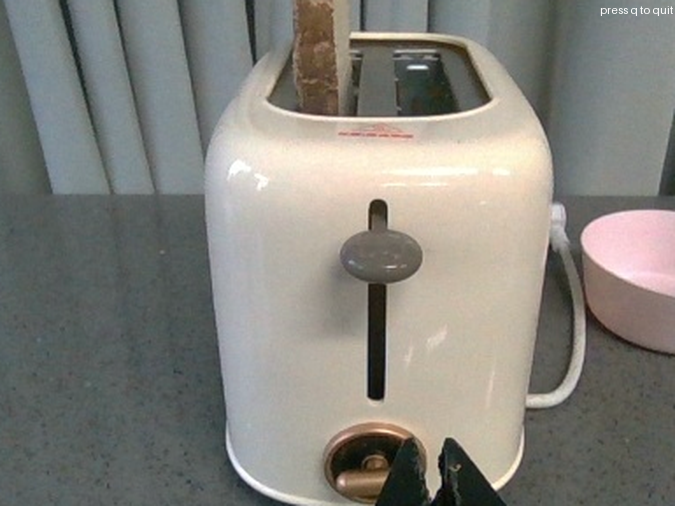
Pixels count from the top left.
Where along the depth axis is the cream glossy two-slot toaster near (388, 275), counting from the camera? Around 19.7 cm.
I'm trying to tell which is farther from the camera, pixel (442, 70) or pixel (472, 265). Pixel (442, 70) is more distant.
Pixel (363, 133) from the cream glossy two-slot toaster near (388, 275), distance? Straight line: 5.6 cm.
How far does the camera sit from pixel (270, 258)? It's 23.3 cm away.
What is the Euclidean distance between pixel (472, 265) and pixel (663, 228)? Estimated: 29.3 cm.
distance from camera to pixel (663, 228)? The camera is 46.5 cm from pixel (663, 228).
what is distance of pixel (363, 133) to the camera Maybe 23.0 cm.
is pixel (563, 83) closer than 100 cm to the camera Yes.
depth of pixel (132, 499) Maybe 30.2 cm.
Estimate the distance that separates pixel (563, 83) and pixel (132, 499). About 46.0 cm apart.
